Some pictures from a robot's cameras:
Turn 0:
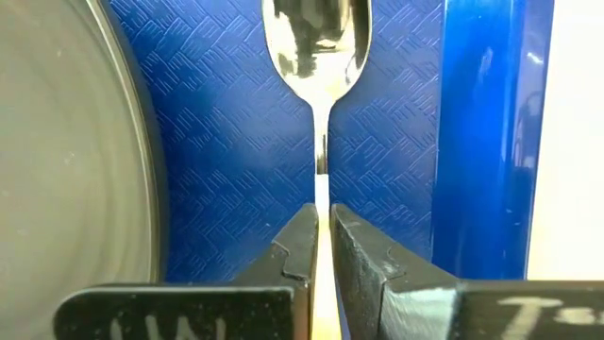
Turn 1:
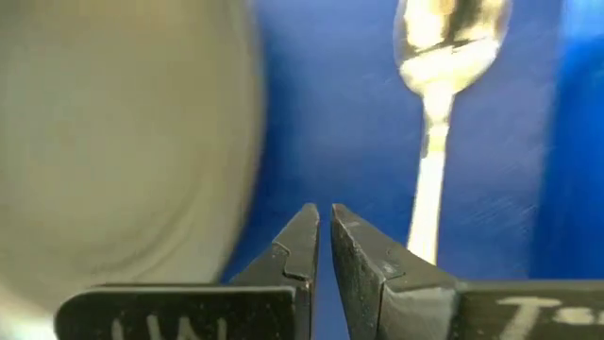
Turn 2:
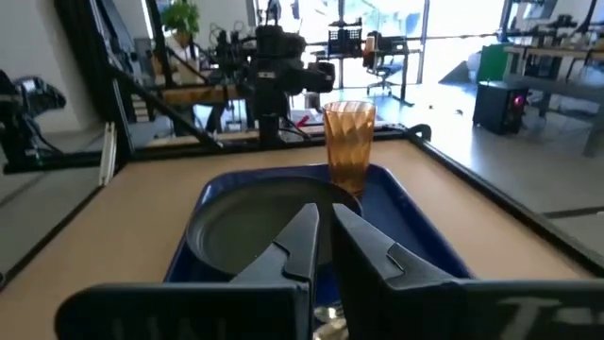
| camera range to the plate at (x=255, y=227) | 0.485 m. |
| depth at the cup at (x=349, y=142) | 0.521 m. |
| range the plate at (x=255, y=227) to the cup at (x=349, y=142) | 0.209 m. |
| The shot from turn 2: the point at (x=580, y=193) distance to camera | 2.464 m. |
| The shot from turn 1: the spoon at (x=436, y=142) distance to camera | 0.133 m. |
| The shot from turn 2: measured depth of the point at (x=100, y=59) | 0.688 m. |
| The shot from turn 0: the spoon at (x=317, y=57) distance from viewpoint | 0.103 m. |
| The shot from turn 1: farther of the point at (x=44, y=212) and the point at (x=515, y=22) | The point at (x=44, y=212). |
